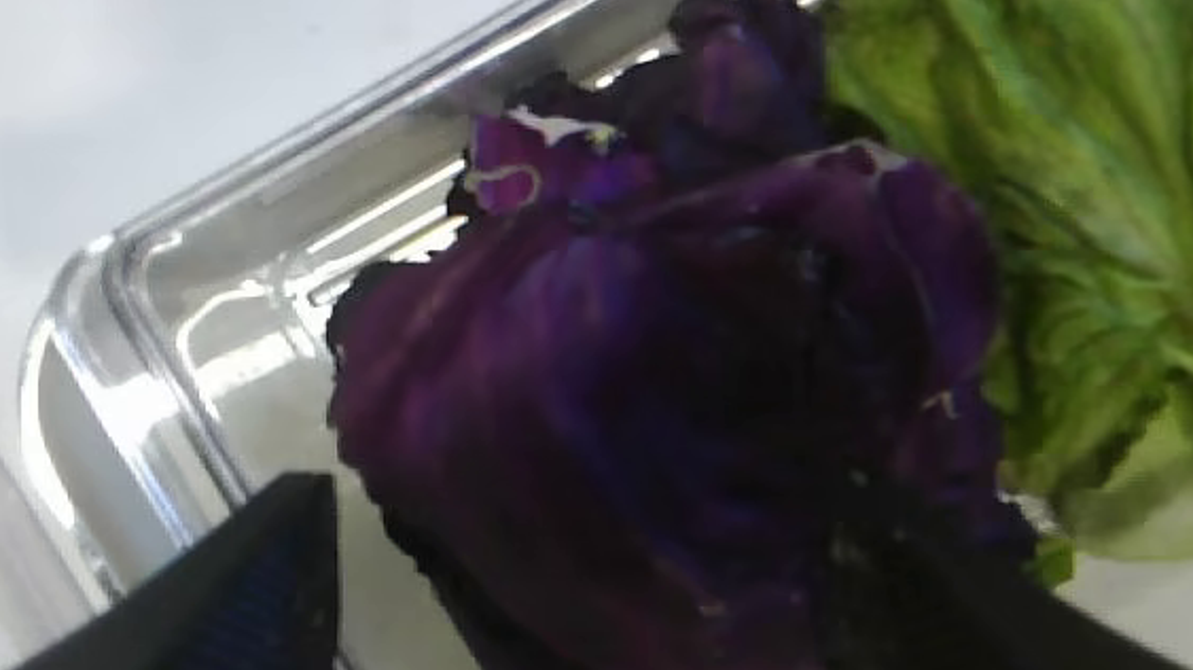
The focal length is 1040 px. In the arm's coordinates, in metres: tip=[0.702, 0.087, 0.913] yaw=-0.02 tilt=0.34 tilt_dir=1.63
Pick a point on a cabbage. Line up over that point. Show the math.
Cabbage: pixel (1037, 22)
Going straight down, the gripper lands at: (580, 492)
Offset right in the image ≈ 0.072 m
Offset up in the image ≈ 0.070 m
Image right, in the arm's axes = (cos(yaw), sin(yaw)) = (cos(-0.02), sin(-0.02)) = (1.000, -0.020)
Image up, in the arm's axes = (-sin(yaw), cos(yaw)) = (0.020, 1.000)
Move = offset right × image right + offset up × image up = 0.072 × (1.000, -0.020) + 0.070 × (0.020, 1.000) = (0.073, 0.069) m
Goal = tip + move = (0.702, 0.087) + (0.073, 0.069) = (0.775, 0.156) m
Length of the move = √(0.073² + 0.069²) = 0.100 m
Already lined up (within 0.02 m)? 0.100 ≥ 0.02, so no
